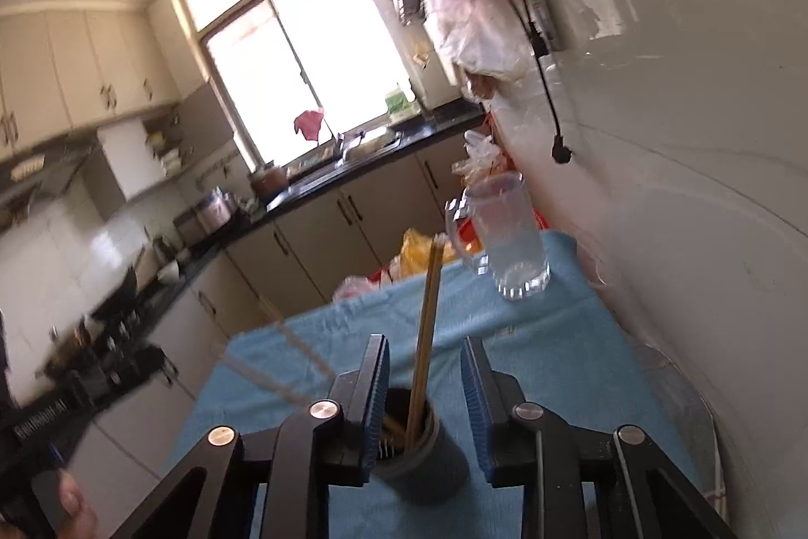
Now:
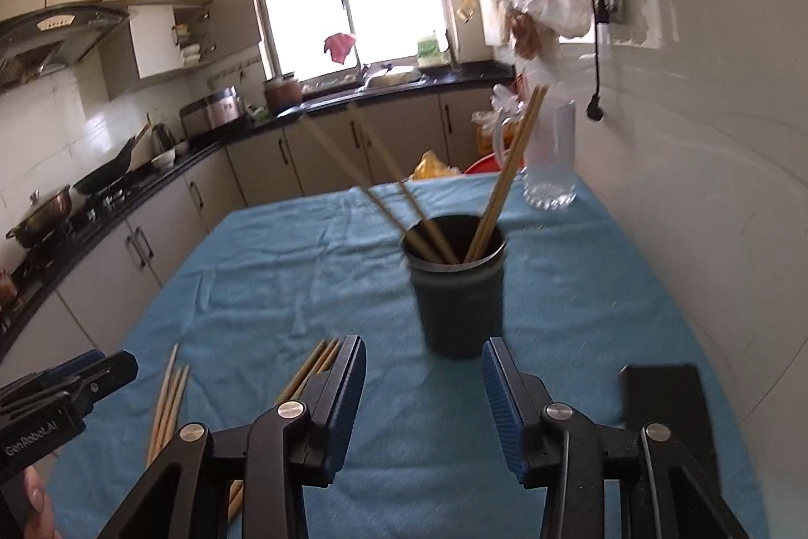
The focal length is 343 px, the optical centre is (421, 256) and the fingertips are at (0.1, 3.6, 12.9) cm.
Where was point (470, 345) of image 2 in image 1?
[439, 492]
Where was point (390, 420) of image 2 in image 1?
out of view
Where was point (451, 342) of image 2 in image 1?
[419, 495]
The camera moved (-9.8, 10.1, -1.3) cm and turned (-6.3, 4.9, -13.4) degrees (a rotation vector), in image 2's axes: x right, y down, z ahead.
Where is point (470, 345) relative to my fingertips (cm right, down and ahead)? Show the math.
In image 1: (439, 492)
Lens distortion: too large to triangulate
Depth ≈ 27.2 cm
Right of the camera ≈ 4.0 cm
Down from the camera ≈ 7.3 cm
From the fingertips = (right, down, depth) - fingertips = (4.0, 7.3, 27.2) - (0.1, 3.6, 12.9) = (3.9, 3.7, 14.3) cm
Would the fingertips close on that exact spot? no
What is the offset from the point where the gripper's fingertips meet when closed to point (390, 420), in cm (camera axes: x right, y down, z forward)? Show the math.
In image 1: out of view, so can't triangulate
Depth ≈ 24.2 cm
Right of the camera ≈ -2.4 cm
Down from the camera ≈ 12.6 cm
From the fingertips = (right, down, depth) - fingertips = (-2.4, 12.6, 24.2) - (0.1, 3.6, 12.9) = (-2.5, 9.0, 11.3) cm
Would the fingertips close on that exact spot? no
